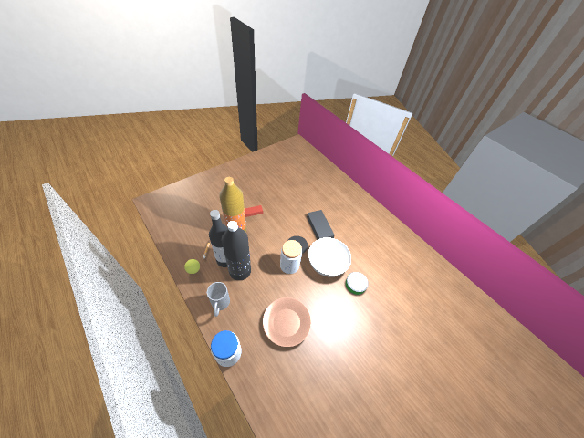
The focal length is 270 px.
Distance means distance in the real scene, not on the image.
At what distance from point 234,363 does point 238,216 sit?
519 millimetres

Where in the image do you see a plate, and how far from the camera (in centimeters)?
(286, 322), 98.8 centimeters

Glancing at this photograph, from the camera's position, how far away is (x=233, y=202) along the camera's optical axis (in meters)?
1.015

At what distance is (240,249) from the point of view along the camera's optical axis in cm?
90.5

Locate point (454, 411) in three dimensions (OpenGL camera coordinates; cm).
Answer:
(51.2, -60.6, -86.0)

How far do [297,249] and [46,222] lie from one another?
85.26 inches

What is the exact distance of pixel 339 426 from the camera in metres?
0.817

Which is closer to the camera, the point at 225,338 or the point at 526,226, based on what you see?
the point at 225,338

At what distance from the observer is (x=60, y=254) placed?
1927 mm

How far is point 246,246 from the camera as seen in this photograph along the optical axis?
3.054 feet

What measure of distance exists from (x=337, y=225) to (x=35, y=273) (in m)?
2.030

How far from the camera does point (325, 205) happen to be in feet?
4.434

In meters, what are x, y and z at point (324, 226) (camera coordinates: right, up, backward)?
(0.145, -0.035, -1.229)

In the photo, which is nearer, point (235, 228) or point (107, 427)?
point (235, 228)

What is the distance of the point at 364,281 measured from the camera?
1076 millimetres

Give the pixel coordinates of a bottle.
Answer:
(233, 203)

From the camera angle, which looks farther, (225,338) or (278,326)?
(278,326)

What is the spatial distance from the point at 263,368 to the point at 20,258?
80.39 inches

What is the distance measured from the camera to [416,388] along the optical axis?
89.3 cm

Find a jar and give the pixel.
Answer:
(290, 256)
